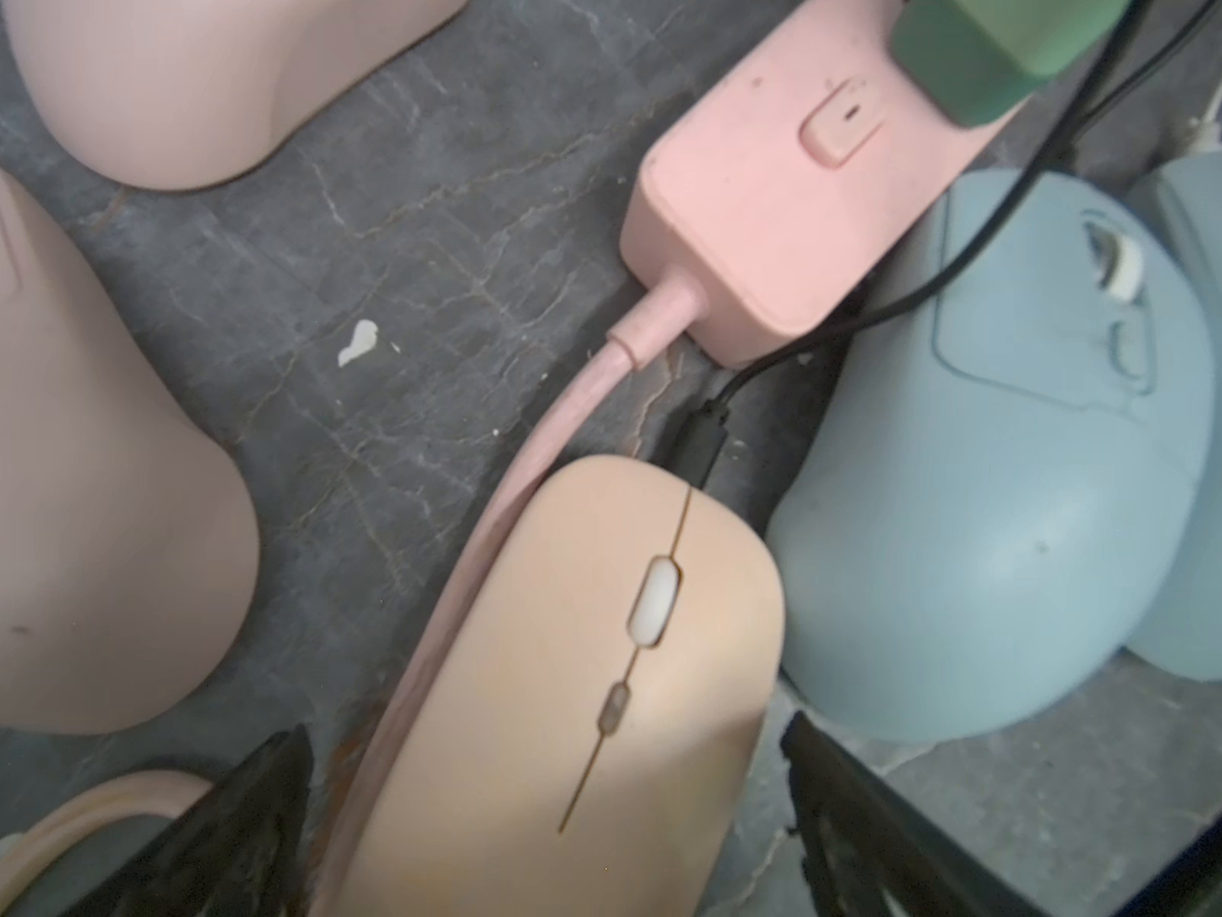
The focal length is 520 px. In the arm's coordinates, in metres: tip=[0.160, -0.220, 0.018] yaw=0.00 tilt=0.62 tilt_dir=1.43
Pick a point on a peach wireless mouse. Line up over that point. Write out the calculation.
Peach wireless mouse: pixel (593, 674)
Going straight down, the gripper lands at: (545, 752)
Gap right in the image ≈ 0.008 m
Gap up in the image ≈ 0.014 m
Image right, in the arm's axes = (cos(yaw), sin(yaw)) = (cos(0.00), sin(0.00)) = (1.000, 0.000)
Image up, in the arm's axes = (-sin(yaw), cos(yaw)) = (0.000, 1.000)
Move = gap right · image right + gap up · image up = 0.008 · (1.000, 0.000) + 0.014 · (0.000, 1.000) = (0.008, 0.014) m
Target = tip + move = (0.160, -0.220) + (0.008, 0.014) = (0.168, -0.206) m
Distance to move = √(0.008² + 0.014²) = 0.016 m
Lined up before moving (within 0.02 m)? 0.016 < 0.02, so yes
